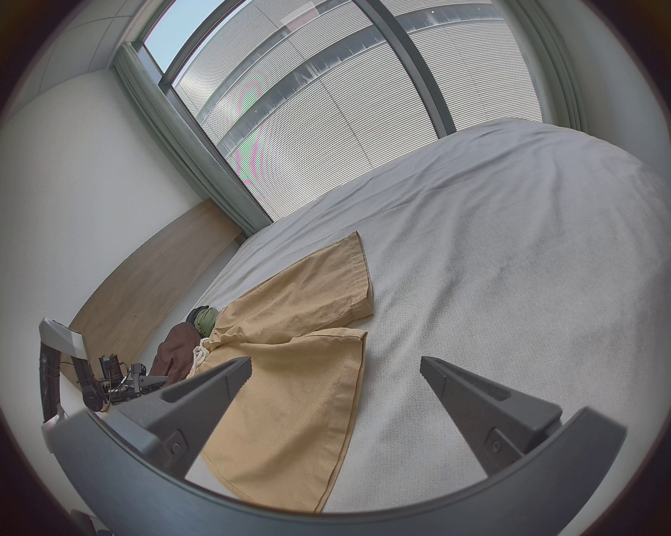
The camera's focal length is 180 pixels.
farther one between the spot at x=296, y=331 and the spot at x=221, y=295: the spot at x=221, y=295
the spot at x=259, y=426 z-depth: 183 millimeters
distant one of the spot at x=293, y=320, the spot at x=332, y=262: the spot at x=332, y=262
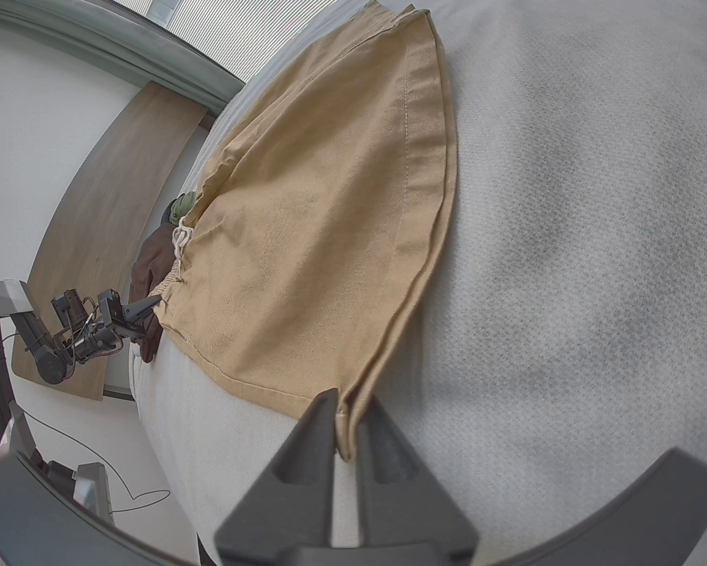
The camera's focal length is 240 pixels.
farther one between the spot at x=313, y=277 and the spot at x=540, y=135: the spot at x=313, y=277
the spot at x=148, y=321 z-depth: 379 millimeters
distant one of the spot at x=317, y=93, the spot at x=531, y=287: the spot at x=317, y=93
